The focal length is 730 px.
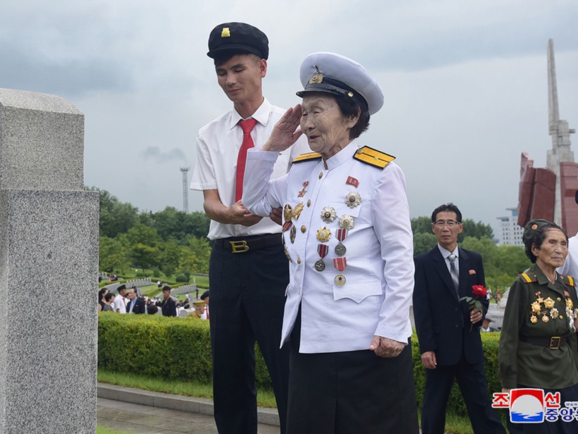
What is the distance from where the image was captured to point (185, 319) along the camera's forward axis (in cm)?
1017

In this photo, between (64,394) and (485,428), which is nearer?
(64,394)

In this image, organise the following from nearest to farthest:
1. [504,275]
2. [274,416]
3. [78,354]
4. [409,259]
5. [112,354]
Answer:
[409,259], [78,354], [274,416], [112,354], [504,275]

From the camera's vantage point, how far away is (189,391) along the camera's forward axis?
8823 millimetres

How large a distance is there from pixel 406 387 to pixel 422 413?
11.0 feet

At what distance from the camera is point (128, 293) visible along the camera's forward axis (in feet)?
75.8

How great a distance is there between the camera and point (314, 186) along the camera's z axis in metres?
3.30

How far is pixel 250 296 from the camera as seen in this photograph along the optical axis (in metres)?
3.85

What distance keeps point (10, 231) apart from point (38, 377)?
72 cm

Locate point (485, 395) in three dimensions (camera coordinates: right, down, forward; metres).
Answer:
(1.62, 1.47, 6.02)

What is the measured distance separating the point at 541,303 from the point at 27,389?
3.66 metres

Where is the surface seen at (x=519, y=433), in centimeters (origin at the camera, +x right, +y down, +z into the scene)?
(170, 159, 537)

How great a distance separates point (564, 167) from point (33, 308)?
24854 millimetres

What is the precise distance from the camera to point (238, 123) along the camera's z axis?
163 inches

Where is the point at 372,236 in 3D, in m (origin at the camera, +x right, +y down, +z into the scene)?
(0.36, 0.08, 3.11)

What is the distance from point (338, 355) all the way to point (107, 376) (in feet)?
25.0

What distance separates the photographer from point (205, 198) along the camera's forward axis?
4.08 m

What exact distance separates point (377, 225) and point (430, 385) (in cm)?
350

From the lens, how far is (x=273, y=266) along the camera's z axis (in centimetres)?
388

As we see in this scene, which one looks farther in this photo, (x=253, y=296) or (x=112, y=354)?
(x=112, y=354)

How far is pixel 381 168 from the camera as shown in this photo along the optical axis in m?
3.16

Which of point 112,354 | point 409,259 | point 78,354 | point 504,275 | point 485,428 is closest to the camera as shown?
point 409,259

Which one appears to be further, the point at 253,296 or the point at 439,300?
the point at 439,300
